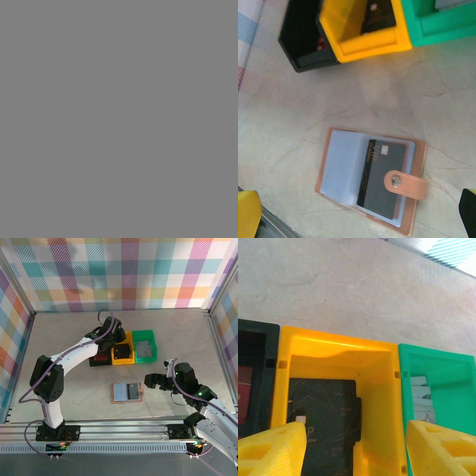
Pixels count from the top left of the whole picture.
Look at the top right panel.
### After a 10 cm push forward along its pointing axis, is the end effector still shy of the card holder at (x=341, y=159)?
yep

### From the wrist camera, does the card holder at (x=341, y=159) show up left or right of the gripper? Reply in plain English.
From the hand's current position, the card holder at (x=341, y=159) is to the left.

